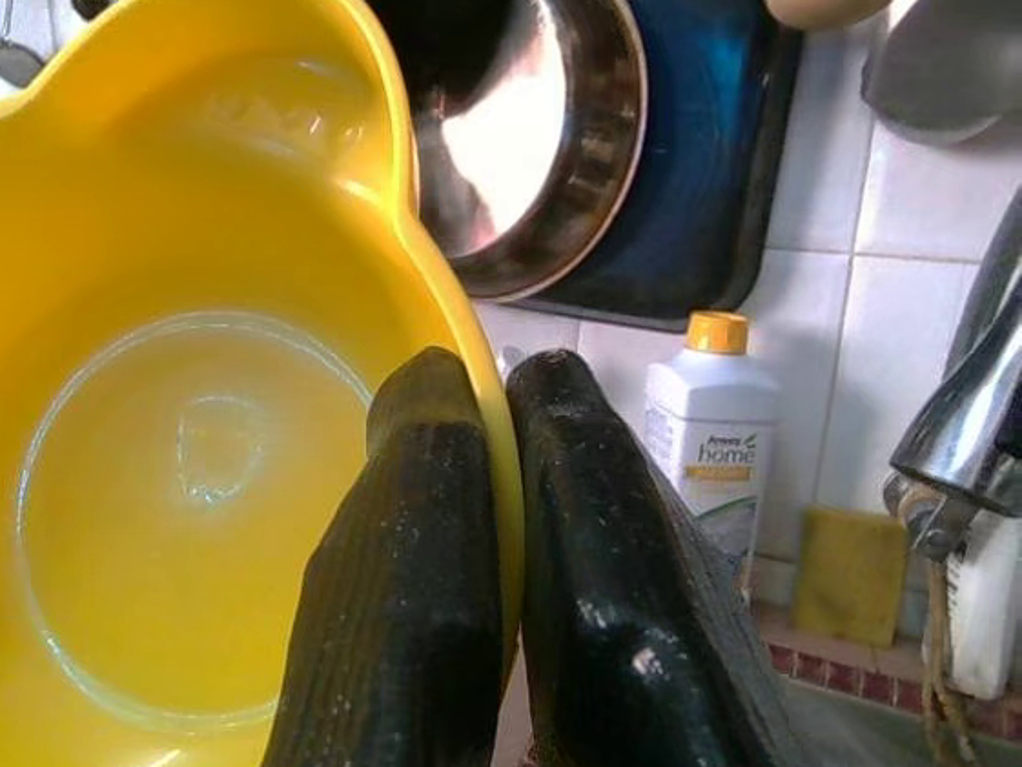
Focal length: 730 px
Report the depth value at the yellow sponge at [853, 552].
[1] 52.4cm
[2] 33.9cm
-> 1
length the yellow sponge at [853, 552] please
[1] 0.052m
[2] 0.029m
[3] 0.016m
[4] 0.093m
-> 4
